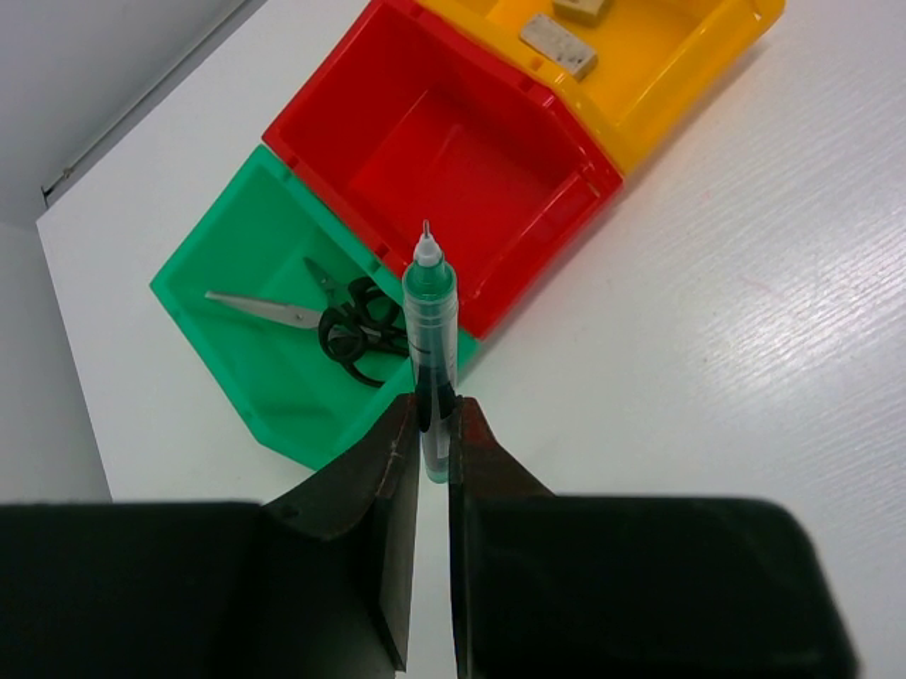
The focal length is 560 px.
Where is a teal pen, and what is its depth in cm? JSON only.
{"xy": [429, 279], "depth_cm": 10.6}
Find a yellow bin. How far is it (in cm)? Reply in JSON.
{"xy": [633, 34], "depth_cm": 33.7}
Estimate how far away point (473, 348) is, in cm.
32.0
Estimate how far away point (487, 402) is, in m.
0.341
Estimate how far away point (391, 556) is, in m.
0.080
